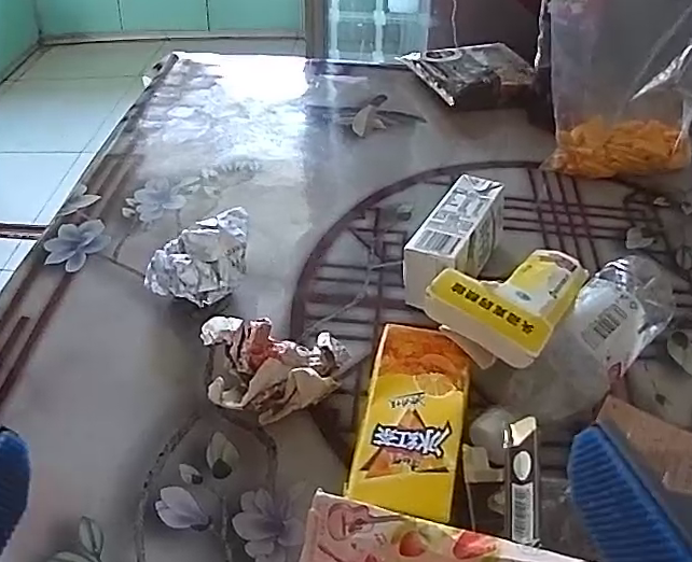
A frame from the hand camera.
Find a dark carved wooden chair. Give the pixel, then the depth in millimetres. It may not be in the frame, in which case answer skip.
skip
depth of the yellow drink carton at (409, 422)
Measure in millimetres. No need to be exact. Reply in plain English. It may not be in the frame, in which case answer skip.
The yellow drink carton at (409, 422) lies at roughly 369 mm from the camera.
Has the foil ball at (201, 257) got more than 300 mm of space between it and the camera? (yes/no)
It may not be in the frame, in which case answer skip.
Yes
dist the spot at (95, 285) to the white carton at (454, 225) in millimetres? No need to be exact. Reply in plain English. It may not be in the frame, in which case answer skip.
The direct distance between the spot at (95, 285) and the white carton at (454, 225) works out to 282 mm.
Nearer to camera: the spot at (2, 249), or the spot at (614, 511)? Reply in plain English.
Weighing the spot at (2, 249) against the spot at (614, 511) for camera distance, the nearer is the spot at (614, 511).
